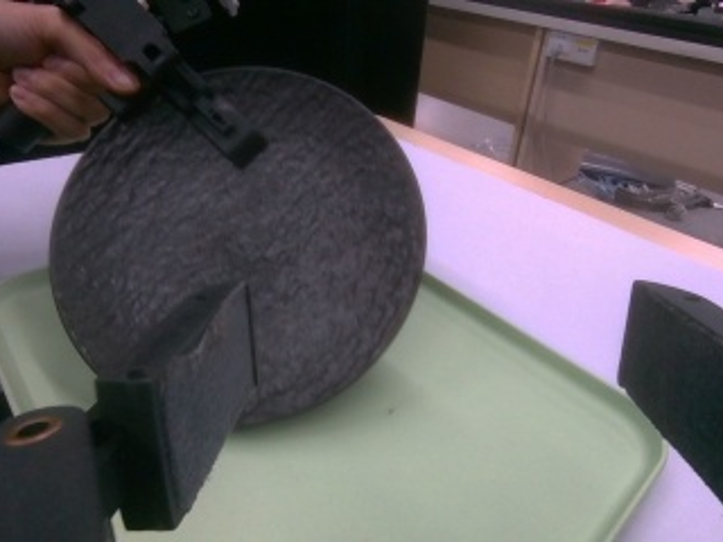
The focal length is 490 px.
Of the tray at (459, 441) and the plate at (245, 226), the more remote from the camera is the plate.
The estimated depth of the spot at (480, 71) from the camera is 1067 millimeters.
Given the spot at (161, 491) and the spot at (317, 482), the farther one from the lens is the spot at (317, 482).
